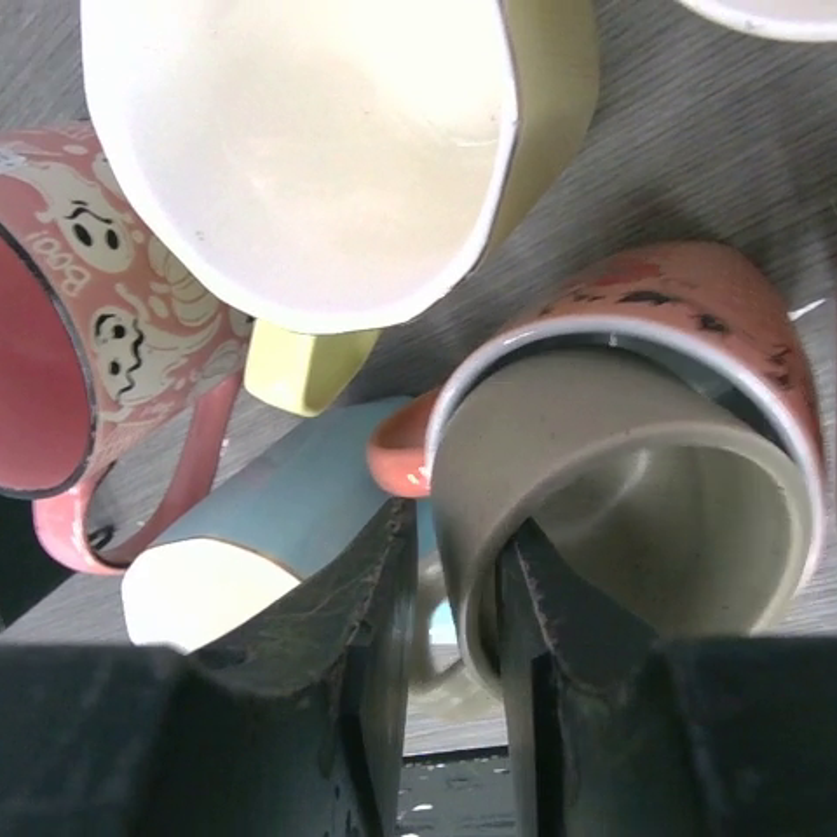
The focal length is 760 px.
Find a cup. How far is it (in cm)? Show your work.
Location: (588, 449)
Endpoints: (437, 543), (788, 458)
Apparent size = √((788 - 437)² + (543 - 458)²) = 361 px
Actual size ≈ 6.0 cm
Distance = focal length · actual size / apparent size = 760 · 6.0 / 361 = 12.6 cm
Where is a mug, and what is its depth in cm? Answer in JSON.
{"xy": [34, 332], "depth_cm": 22.2}
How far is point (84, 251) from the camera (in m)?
0.168
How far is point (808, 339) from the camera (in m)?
0.225
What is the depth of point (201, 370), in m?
0.209
